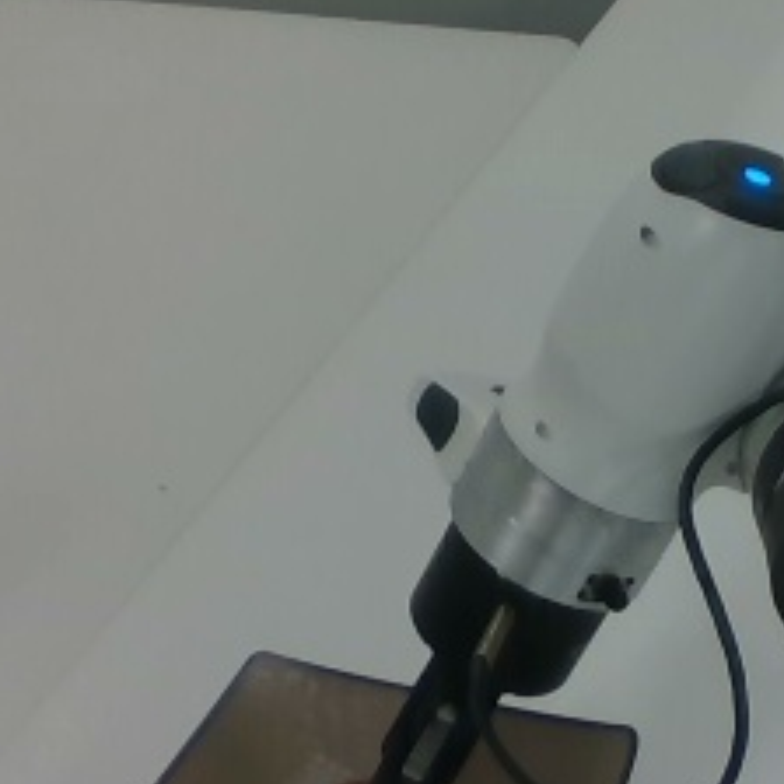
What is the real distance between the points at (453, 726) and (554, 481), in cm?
12.1
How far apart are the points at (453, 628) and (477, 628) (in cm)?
1.1
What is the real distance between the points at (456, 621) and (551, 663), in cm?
4.2
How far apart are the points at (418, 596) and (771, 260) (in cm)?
21.3
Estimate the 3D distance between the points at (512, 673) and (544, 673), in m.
0.01
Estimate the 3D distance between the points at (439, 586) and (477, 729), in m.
0.07
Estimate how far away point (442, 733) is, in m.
0.86
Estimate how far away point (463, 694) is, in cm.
85.7
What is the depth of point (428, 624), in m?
0.86
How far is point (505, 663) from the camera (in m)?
0.85
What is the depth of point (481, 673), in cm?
85.1
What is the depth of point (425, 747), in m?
0.86
